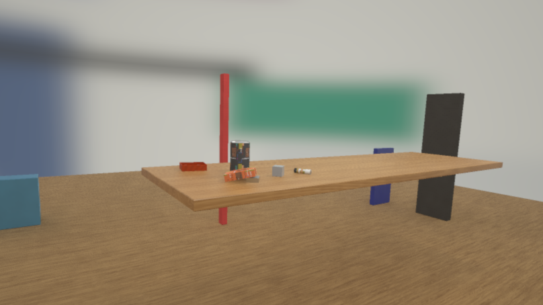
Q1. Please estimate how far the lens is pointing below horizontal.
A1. 6 deg

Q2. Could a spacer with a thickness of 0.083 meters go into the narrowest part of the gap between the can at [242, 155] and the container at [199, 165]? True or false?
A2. true

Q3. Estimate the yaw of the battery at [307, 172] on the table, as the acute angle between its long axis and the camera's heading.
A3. 60 deg

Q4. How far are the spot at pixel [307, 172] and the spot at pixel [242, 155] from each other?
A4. 0.263 meters

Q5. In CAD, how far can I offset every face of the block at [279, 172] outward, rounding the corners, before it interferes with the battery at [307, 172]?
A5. 0.067 meters

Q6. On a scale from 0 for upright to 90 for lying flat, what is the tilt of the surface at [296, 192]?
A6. 0 deg

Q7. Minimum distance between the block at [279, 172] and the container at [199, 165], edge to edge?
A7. 0.252 meters

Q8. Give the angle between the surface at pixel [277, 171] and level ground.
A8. 90 deg

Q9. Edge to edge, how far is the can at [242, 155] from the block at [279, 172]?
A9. 0.081 meters

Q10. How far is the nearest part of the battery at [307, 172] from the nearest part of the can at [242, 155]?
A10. 0.185 meters

